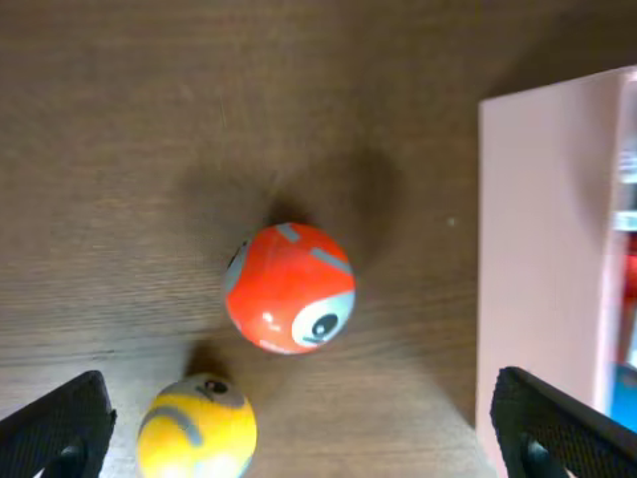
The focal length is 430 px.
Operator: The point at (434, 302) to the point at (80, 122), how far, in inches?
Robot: My estimate is 8.3 inches.
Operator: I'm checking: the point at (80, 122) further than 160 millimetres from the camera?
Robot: Yes.
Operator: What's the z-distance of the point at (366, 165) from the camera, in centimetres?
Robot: Approximately 22.2 centimetres.
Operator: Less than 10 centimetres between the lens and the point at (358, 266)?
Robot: No.
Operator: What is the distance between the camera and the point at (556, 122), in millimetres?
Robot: Somewhere near 149 millimetres.
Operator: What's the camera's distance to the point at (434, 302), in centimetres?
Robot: 23.6 centimetres.
